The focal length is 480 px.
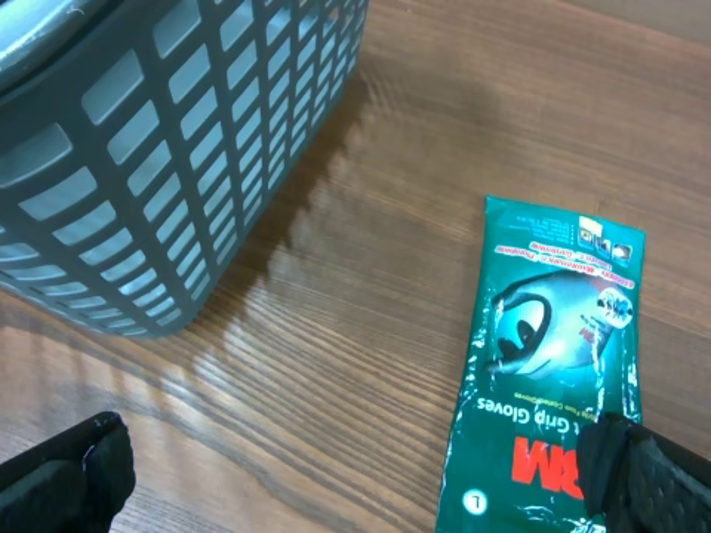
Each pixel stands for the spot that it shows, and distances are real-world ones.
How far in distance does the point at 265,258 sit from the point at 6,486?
0.34 meters

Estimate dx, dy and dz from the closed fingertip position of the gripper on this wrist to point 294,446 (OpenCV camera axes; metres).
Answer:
(-0.043, 0.092, 0.242)

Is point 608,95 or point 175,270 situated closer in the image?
point 175,270

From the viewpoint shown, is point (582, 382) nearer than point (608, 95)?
Yes

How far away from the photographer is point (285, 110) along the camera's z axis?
318 mm

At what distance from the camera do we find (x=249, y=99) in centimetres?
25.9

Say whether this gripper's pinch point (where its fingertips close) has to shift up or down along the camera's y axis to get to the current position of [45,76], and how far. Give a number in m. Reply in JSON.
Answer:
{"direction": "up", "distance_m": 0.086}

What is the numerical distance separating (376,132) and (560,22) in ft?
0.94

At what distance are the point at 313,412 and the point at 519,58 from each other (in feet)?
1.44

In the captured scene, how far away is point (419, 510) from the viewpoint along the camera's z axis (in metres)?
0.32

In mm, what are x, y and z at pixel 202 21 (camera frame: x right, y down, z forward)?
(-60, -96, 188)

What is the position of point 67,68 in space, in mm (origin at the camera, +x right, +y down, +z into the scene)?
(-82, -56, 136)

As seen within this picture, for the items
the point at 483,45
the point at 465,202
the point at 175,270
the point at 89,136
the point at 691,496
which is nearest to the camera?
the point at 691,496

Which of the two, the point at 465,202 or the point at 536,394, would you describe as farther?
the point at 465,202

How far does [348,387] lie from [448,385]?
7.5cm

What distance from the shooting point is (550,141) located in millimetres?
476

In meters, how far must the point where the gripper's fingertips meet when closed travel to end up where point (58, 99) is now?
0.13

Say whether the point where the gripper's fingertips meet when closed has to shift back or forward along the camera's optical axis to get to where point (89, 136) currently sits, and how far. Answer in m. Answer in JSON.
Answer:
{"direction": "forward", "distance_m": 0.065}

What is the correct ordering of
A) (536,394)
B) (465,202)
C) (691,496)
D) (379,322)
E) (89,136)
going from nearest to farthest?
(691,496) < (89,136) < (536,394) < (379,322) < (465,202)

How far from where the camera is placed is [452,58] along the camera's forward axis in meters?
0.52

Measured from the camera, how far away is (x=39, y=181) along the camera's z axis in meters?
0.15

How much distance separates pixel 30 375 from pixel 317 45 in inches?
12.24

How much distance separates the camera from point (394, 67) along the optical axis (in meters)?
0.51

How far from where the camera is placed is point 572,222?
40.6 cm

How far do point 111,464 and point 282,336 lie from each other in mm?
283

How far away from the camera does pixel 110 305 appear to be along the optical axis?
260 mm

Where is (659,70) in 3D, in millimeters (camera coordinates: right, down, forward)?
(345, -222, 534)
